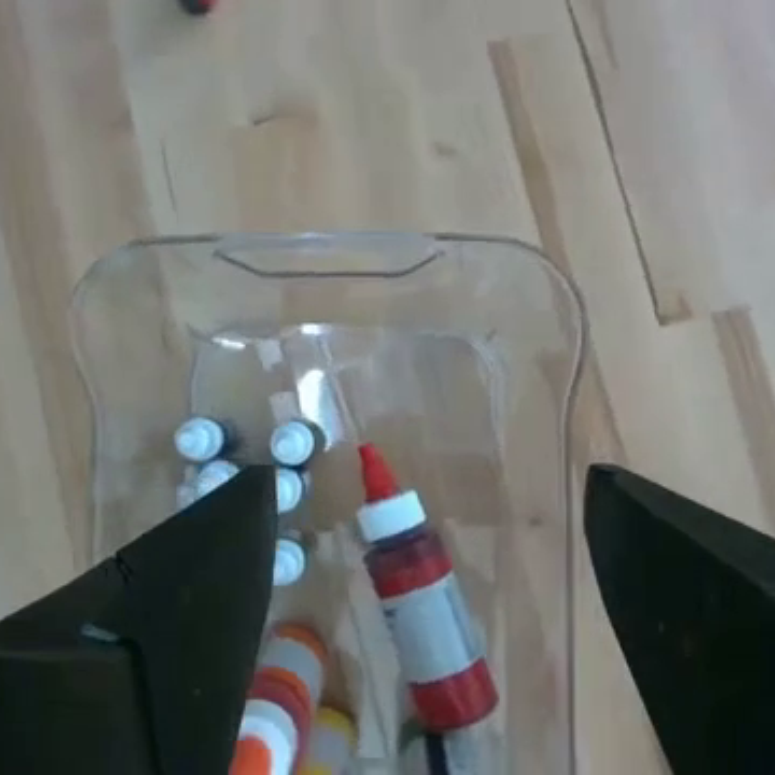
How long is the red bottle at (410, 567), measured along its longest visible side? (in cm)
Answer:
~11.8cm
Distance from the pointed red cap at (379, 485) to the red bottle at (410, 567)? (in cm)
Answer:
~3.6cm
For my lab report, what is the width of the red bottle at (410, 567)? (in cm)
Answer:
~3.2cm
